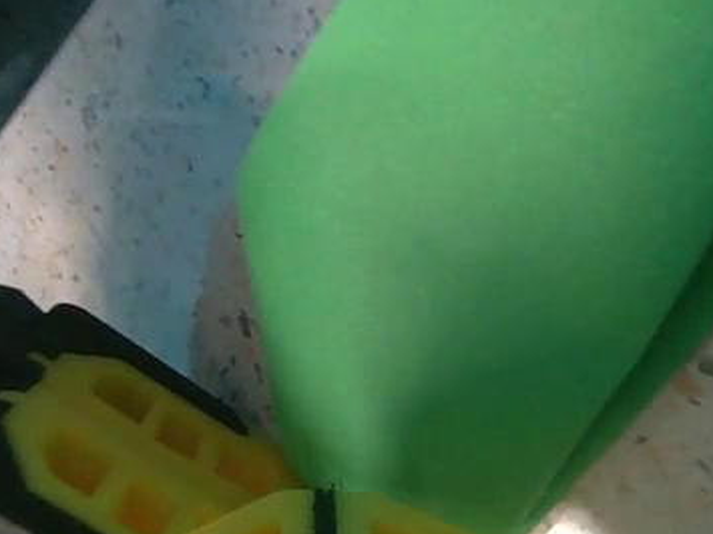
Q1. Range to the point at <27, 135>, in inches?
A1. 8.1 in.

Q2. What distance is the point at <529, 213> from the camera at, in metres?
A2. 0.092 m.

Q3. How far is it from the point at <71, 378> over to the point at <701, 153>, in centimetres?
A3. 9.1 cm.

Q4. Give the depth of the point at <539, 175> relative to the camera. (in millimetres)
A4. 91 mm.

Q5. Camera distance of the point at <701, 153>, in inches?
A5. 3.2 in.

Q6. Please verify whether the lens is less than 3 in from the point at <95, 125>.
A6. No.

